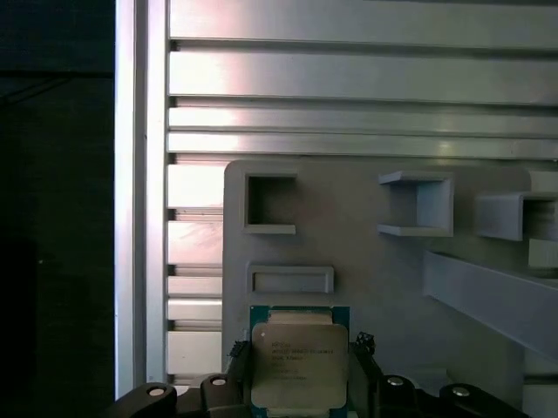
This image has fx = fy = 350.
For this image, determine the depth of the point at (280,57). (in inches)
9.5
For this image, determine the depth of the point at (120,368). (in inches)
9.7
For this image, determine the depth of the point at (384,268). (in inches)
9.5
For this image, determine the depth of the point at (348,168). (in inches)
9.4
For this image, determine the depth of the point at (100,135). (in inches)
40.8
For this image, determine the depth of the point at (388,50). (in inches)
9.6
